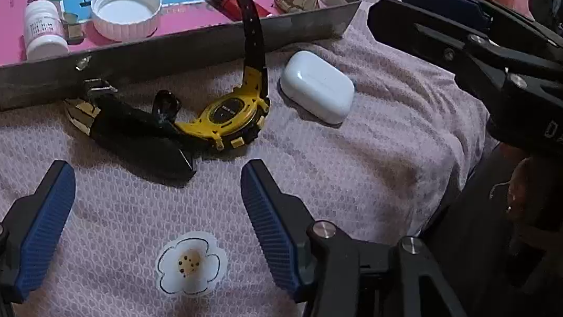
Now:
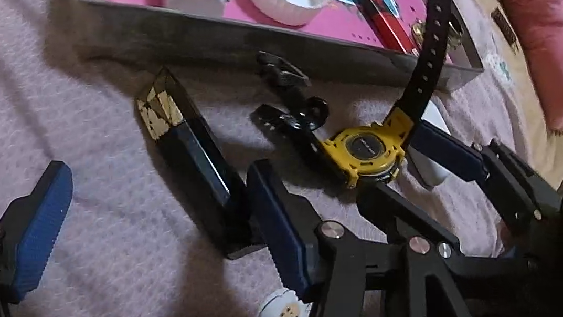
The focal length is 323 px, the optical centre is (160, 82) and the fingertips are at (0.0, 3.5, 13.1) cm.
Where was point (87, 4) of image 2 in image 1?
out of view
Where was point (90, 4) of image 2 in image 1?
out of view
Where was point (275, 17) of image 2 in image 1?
[118, 39]
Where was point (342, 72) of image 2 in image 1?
[200, 59]
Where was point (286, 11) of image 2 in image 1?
[124, 31]
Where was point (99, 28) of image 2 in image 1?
out of view
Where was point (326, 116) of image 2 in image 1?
[175, 103]
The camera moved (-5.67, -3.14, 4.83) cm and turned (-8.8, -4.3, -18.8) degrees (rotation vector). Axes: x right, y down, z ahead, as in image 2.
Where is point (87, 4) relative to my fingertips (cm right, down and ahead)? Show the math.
Match in image 1: out of view, so can't triangulate
Depth by eye ≈ 11.2 cm
Right of the camera = (x − centre x) × depth ÷ focal length = (87 − 160) × 11.2 ÷ 323 = -2.5 cm
Down from the camera = (y − centre y) × depth ÷ focal length = (4 − 82) × 11.2 ÷ 323 = -2.7 cm
From the fingertips = (right, down, depth) − fingertips = (-2.5, -2.7, 11.2) − (0.0, 3.5, 13.1) = (-2.5, -6.2, -1.9) cm
Between the fingers? no
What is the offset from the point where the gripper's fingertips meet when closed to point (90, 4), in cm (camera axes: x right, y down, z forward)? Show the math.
Match in image 1: out of view, so can't triangulate
Depth by eye ≈ 11.2 cm
Right of the camera = (x − centre x) × depth ÷ focal length = (90 − 160) × 11.2 ÷ 323 = -2.4 cm
Down from the camera = (y − centre y) × depth ÷ focal length = (4 − 82) × 11.2 ÷ 323 = -2.7 cm
From the fingertips = (right, down, depth) − fingertips = (-2.4, -2.7, 11.2) − (0.0, 3.5, 13.1) = (-2.4, -6.2, -1.9) cm
Between the fingers? no
